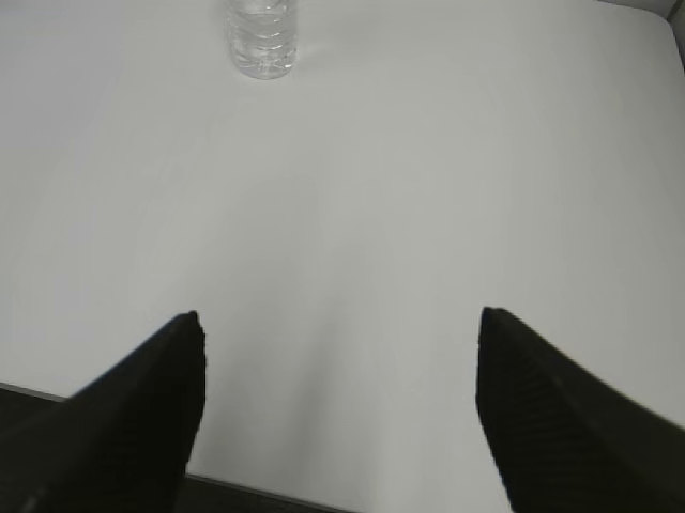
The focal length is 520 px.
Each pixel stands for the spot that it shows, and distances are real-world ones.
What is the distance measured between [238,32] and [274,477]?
1.170 feet

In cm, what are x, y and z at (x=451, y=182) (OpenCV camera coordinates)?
(9.0, -4.7, 44.5)

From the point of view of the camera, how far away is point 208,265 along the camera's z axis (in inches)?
14.76

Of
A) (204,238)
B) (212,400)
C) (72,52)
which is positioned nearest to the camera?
(212,400)

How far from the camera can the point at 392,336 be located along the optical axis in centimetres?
36.0

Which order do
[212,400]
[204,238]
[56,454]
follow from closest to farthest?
[56,454] → [212,400] → [204,238]

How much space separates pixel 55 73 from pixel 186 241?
21.9 cm

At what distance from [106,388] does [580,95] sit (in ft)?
1.786

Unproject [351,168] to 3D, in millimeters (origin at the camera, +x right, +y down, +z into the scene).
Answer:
(6, -58, 441)

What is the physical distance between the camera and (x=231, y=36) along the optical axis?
475mm

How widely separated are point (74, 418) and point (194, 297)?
0.291 meters

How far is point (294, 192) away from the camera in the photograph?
0.420m

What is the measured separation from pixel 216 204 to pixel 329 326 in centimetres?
13.2

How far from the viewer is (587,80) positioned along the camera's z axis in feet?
1.774

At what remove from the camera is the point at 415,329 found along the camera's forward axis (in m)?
0.365

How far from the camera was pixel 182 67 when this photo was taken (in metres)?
0.488

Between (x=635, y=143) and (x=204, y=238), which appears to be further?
(x=635, y=143)

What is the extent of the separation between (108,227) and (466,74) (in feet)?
1.186

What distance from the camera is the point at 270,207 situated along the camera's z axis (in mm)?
409

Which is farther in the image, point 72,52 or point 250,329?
point 72,52

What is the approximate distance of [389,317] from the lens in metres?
0.367

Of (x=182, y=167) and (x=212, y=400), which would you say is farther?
(x=182, y=167)

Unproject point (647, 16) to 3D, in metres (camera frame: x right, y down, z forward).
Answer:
(0.355, -0.260, 0.622)
